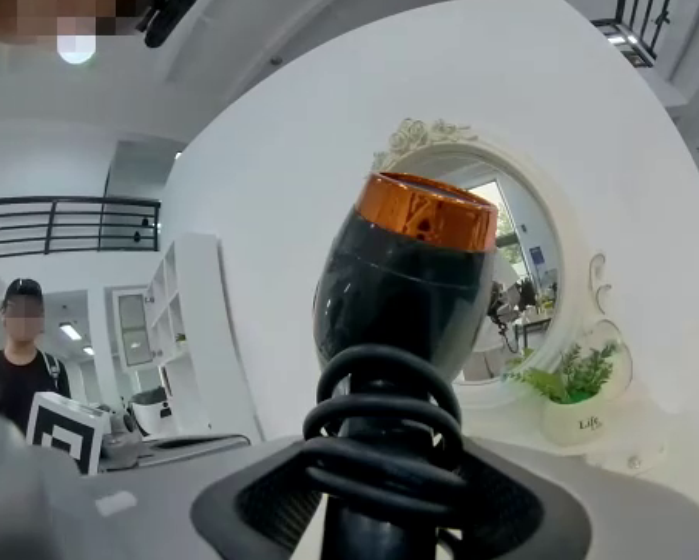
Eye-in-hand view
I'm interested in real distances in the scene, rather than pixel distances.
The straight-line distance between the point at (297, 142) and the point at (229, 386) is 120.4 centimetres.
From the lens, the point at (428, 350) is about 8.6 centimetres away.
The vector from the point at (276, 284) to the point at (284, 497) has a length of 97.1 centimetres.
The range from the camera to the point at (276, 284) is 98.6 centimetres.
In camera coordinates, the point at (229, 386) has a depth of 112.5 centimetres.
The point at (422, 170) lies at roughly 55.1 centimetres from the camera.
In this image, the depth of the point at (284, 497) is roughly 6.0 centimetres.
